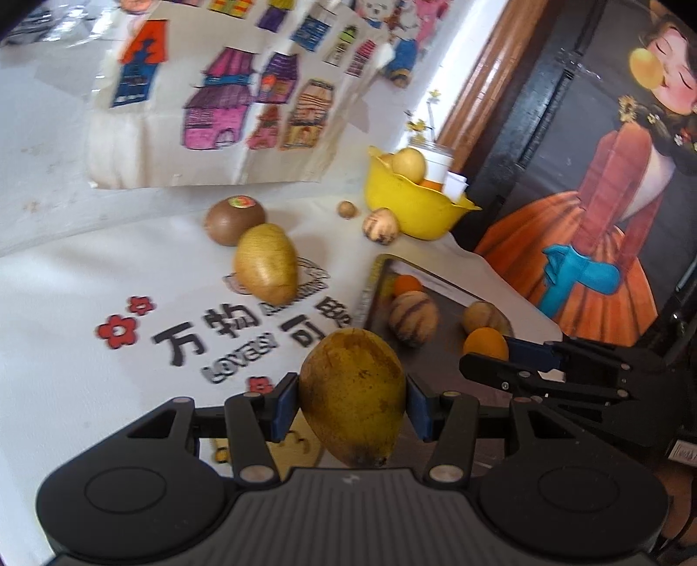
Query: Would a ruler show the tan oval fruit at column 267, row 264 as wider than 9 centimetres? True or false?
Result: false
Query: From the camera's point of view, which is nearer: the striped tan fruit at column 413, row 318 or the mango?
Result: the mango
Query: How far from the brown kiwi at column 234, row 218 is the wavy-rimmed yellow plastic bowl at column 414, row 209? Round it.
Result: approximately 30 centimetres
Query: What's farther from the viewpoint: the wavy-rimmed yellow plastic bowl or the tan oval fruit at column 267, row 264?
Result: the wavy-rimmed yellow plastic bowl
